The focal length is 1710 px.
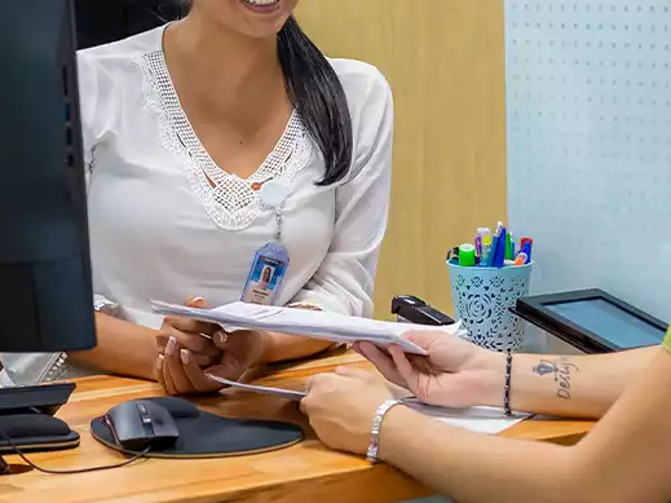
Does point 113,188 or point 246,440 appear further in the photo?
point 113,188

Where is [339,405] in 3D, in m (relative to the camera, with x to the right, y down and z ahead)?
(0.00, 0.15, 1.70)

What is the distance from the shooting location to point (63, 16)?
150 cm

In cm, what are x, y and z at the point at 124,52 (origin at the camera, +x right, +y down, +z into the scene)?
(-28, -27, 230)

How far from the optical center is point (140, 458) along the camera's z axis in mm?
1677

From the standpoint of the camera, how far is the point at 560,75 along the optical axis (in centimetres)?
221

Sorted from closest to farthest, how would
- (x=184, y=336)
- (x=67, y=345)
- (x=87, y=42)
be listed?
(x=67, y=345), (x=184, y=336), (x=87, y=42)

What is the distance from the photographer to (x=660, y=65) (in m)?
2.09

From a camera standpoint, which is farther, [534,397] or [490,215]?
[490,215]

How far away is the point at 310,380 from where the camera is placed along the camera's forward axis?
1781 mm

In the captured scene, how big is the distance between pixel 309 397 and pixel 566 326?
1.31 feet

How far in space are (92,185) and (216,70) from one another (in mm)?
226

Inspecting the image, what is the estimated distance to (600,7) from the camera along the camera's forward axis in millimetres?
2142

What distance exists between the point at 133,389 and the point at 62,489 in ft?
1.39

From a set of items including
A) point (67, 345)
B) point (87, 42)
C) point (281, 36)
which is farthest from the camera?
point (87, 42)

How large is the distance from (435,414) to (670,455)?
443 mm

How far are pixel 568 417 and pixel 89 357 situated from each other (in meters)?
0.62

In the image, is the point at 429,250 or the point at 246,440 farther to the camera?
the point at 429,250

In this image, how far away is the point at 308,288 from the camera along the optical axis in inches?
91.1

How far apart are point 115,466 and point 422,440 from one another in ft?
0.97

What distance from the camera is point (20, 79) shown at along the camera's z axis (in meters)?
1.52

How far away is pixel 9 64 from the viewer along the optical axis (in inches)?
59.8

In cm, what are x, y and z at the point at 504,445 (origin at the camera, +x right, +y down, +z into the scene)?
(16, 18, 157)
